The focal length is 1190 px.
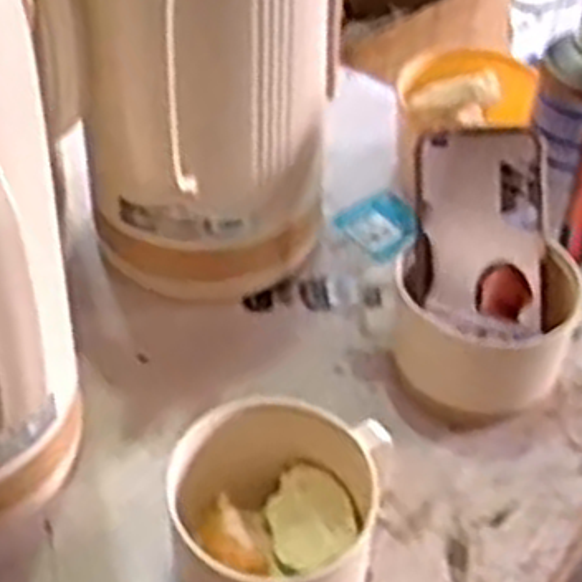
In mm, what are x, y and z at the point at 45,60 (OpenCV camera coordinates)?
(-138, -129, 658)

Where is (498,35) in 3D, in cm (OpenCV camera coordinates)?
(24.8, -30.5, 141.9)

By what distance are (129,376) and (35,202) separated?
20.1 cm

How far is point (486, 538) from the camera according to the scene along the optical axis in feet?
2.258

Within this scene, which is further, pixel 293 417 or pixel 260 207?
pixel 260 207

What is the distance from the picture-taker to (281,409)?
67.0 centimetres

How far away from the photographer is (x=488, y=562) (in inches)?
26.69

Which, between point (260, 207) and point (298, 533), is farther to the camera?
point (260, 207)

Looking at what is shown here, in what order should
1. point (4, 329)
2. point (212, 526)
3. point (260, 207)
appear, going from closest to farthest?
point (4, 329) < point (212, 526) < point (260, 207)

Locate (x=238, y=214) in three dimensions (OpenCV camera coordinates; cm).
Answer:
(-3.3, -4.8, 74.5)

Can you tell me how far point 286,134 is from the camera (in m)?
0.721

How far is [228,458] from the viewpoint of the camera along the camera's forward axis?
675mm

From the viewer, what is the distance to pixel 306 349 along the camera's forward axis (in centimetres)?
77.9

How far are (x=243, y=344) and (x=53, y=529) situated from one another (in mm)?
177

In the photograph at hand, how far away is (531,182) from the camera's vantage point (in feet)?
2.410

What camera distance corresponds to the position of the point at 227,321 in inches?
31.38

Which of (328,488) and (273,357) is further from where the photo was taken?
(273,357)

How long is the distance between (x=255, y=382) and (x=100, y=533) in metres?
0.138

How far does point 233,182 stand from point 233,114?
0.166 feet

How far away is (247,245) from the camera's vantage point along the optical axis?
0.771 m

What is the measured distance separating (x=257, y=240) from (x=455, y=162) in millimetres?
137

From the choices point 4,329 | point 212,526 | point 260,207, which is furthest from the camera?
point 260,207

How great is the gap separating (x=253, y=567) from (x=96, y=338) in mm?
208
